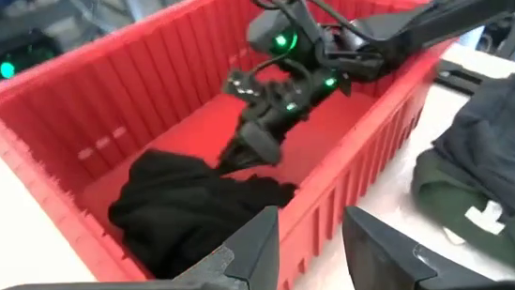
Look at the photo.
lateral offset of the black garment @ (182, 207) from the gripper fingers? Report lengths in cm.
Left by 14.3 cm

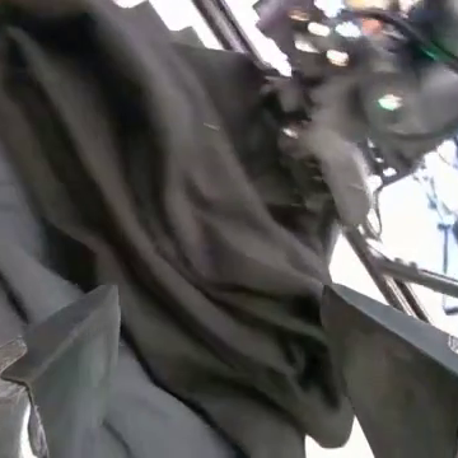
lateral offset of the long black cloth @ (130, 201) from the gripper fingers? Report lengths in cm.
Left by 4.2 cm

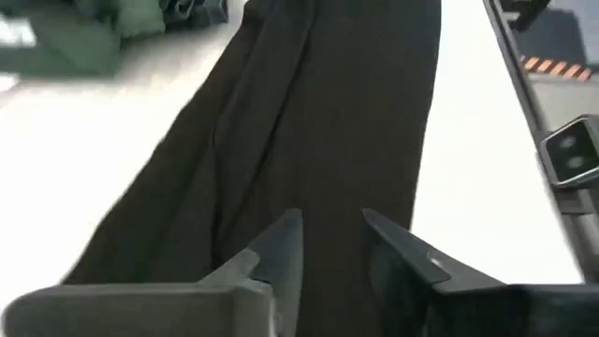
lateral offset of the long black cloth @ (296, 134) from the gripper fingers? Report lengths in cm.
Left by 1.6 cm

